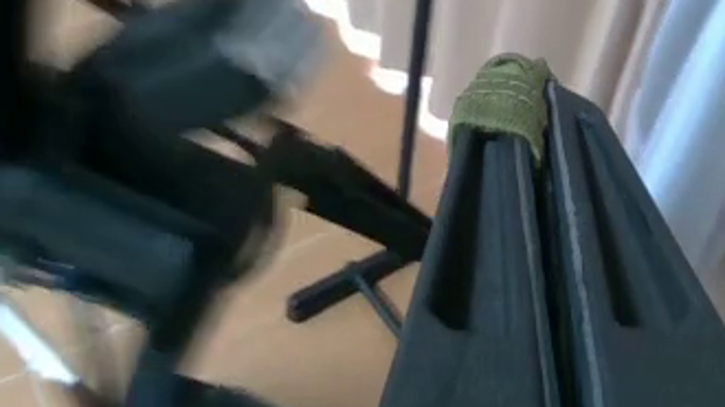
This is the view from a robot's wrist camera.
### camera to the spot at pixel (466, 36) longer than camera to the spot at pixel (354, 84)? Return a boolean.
false

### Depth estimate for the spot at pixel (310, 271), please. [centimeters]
In this image, the depth of the spot at pixel (310, 271) is roughly 117.4 cm.

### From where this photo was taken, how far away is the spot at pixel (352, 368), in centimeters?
From the viewpoint of this photo, the spot at pixel (352, 368) is 106.7 cm away.

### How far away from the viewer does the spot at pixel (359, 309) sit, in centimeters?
By my estimate, the spot at pixel (359, 309) is 112.4 cm from the camera.

